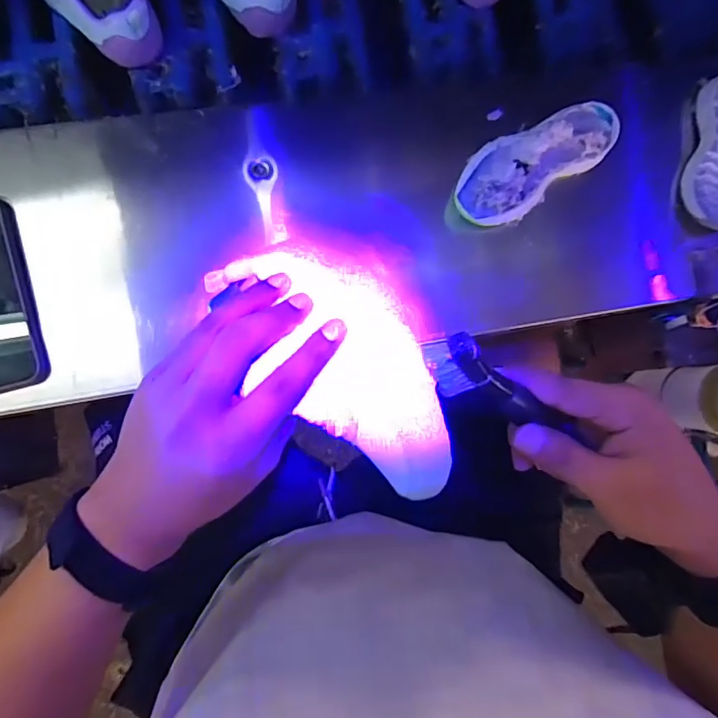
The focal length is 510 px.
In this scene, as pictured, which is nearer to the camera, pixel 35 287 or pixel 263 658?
pixel 263 658

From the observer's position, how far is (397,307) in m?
0.533

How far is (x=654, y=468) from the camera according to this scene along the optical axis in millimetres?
287

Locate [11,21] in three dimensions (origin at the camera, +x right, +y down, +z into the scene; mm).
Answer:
(-331, -322, 470)

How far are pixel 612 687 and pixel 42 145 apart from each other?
22.63 inches

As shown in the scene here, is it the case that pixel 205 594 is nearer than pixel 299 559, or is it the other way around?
pixel 299 559

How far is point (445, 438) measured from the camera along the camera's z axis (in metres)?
0.254

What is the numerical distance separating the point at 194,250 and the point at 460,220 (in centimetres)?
25.2

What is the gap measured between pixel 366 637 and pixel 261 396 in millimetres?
176

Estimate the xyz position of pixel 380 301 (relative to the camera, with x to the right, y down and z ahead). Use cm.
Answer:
(2.2, -6.1, 53.2)

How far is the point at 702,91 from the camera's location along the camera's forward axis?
0.519 metres

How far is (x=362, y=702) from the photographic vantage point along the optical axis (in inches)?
10.97

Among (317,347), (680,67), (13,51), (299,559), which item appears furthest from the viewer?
(680,67)

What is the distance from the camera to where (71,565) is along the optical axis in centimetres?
27.4

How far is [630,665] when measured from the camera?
12.70 inches

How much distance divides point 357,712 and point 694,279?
1.666 feet

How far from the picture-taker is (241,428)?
24.5 cm

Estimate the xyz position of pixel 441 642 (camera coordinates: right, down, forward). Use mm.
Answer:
(49, 170, 315)

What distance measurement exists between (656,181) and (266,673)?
2.046 ft

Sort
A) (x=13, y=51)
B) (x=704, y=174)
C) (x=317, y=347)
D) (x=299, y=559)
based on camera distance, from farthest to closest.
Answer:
(x=704, y=174) > (x=13, y=51) > (x=299, y=559) > (x=317, y=347)

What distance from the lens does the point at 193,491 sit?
9.79 inches

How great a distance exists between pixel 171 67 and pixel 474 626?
0.545m

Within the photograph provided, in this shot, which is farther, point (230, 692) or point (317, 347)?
point (230, 692)
